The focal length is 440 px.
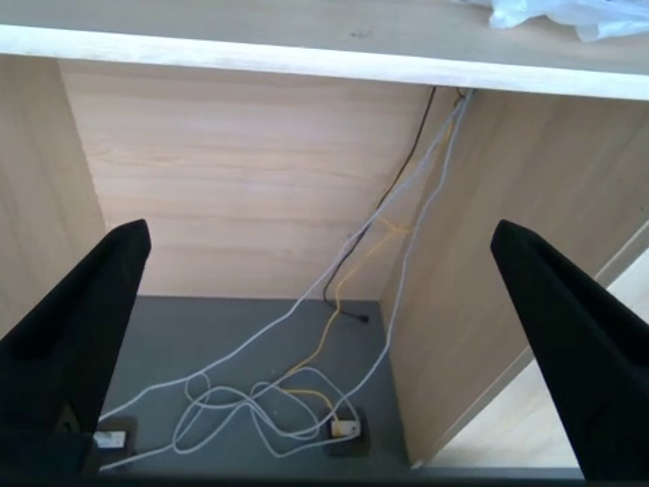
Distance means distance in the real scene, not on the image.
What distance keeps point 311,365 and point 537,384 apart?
22.94 inches

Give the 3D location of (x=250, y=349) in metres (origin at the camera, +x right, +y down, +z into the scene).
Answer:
(-0.192, 0.278, 1.160)

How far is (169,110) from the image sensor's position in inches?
32.94

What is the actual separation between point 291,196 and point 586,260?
0.605 meters

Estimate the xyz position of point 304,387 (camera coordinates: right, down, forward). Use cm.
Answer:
(-5.0, 36.1, 111.9)

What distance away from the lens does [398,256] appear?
3.863 ft

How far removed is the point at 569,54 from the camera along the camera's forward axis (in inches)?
13.11

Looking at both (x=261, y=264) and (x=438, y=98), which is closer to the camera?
(x=438, y=98)

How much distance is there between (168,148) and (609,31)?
76.3 centimetres

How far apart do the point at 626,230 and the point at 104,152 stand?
0.869 meters

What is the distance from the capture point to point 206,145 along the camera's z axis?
0.898m

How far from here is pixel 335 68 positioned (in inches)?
11.66

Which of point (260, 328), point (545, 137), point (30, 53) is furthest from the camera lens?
point (260, 328)

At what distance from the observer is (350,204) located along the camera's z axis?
1.042m

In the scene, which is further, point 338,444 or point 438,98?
point 338,444

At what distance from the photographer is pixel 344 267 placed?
3.899 ft

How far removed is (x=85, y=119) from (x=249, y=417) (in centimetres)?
73.9

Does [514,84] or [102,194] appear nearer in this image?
[514,84]

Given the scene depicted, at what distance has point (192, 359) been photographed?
112.2 cm

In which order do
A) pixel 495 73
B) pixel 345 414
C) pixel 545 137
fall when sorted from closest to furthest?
1. pixel 495 73
2. pixel 545 137
3. pixel 345 414

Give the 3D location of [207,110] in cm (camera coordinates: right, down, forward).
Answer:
(-22.1, -25.0, 84.4)

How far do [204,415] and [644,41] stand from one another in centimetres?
102.3

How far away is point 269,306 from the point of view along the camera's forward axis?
1247 millimetres
